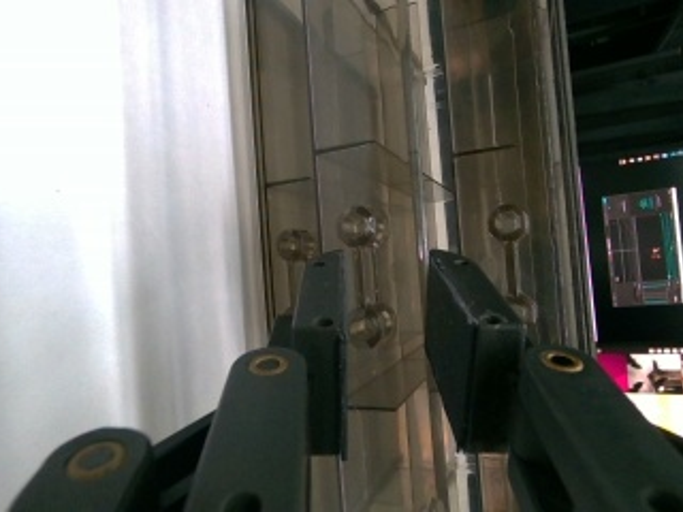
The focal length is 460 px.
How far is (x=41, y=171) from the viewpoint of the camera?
9.9 cm

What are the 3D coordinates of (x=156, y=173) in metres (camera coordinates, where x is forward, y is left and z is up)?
(0.128, 0.051, 0.023)

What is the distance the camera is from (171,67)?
135mm

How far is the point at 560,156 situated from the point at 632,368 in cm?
163.9

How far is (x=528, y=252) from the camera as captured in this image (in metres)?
0.131

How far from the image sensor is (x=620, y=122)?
1751mm

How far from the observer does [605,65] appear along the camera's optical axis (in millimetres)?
1524

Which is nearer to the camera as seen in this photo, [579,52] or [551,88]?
[551,88]

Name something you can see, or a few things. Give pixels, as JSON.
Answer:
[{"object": "smoky clear plastic drawer box", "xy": [368, 161]}]

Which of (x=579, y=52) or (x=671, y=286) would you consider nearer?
(x=671, y=286)

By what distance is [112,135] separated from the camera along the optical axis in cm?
11.5

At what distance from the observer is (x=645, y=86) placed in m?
1.715

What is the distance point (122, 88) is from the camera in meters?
0.119

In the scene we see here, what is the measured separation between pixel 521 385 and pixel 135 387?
93mm

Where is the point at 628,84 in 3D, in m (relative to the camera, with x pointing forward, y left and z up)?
(1.737, -1.094, 0.654)

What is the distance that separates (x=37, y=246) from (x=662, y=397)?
1.774 meters

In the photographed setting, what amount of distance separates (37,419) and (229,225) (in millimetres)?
78

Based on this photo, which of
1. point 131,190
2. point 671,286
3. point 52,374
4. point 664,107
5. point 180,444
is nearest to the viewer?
point 180,444
